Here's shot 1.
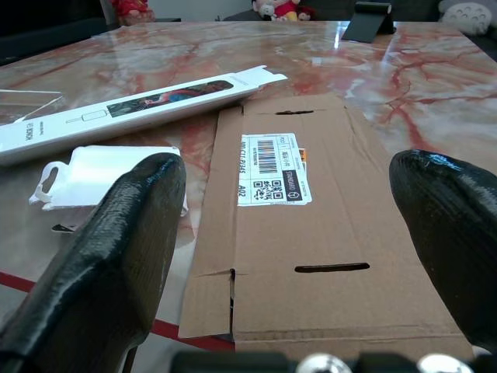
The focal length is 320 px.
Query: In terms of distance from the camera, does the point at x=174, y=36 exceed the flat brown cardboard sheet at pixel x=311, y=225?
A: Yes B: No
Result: A
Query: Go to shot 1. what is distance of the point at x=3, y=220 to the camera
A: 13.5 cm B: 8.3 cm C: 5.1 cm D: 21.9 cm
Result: D
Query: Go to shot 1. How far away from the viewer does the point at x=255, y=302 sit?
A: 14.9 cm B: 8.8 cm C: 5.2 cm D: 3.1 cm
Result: A
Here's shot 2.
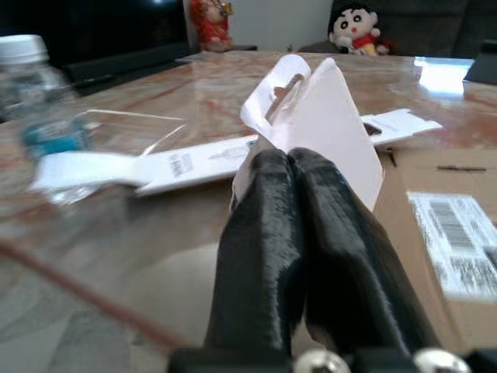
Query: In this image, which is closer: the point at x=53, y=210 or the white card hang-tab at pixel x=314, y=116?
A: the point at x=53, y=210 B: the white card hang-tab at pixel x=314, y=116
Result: B
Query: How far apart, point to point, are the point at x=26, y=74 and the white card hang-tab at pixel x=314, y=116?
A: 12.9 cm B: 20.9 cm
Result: B
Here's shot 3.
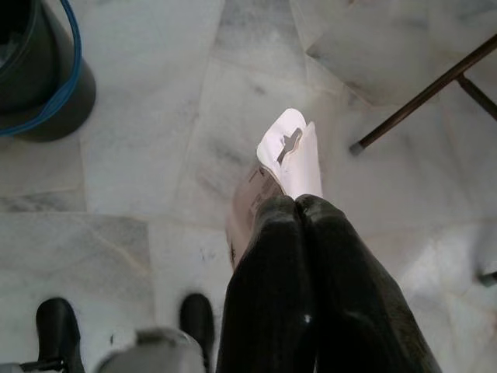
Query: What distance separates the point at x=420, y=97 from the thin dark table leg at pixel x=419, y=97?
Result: 0.3 cm
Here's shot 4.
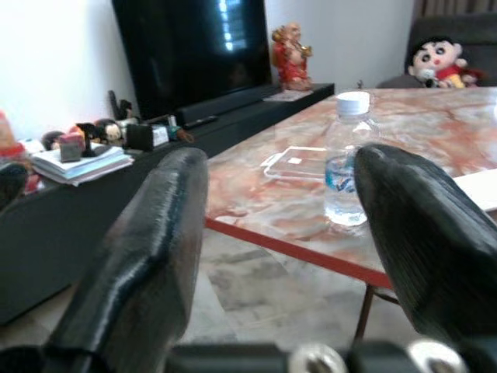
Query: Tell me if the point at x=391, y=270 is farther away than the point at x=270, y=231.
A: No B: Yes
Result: A
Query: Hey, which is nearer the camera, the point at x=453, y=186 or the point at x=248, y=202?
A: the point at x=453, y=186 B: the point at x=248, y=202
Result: A
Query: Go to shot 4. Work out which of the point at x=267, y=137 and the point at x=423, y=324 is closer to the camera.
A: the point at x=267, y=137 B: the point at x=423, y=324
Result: B
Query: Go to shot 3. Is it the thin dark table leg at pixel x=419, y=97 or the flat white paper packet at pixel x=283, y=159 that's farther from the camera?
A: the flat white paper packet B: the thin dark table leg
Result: B
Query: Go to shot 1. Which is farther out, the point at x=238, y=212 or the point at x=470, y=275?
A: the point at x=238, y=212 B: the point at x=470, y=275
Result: A
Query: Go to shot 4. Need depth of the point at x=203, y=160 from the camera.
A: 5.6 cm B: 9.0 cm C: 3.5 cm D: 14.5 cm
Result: B
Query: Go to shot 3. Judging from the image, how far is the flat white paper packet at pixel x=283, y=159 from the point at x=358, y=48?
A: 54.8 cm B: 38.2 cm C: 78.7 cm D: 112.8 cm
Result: C
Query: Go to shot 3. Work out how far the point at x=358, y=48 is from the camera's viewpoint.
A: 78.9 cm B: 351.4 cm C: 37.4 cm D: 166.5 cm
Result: A
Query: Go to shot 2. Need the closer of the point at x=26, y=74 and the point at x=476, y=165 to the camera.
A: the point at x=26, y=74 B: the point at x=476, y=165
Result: A
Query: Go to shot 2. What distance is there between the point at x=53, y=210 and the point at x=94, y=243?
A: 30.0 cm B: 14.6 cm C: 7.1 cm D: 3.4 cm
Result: C
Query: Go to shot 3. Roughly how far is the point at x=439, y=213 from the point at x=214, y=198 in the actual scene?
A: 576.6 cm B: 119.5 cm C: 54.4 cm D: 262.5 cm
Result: C
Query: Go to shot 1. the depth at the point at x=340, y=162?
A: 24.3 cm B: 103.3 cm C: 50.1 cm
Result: A
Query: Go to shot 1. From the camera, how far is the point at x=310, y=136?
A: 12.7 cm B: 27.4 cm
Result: B
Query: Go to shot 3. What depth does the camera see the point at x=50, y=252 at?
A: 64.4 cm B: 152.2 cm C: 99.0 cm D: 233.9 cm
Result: A
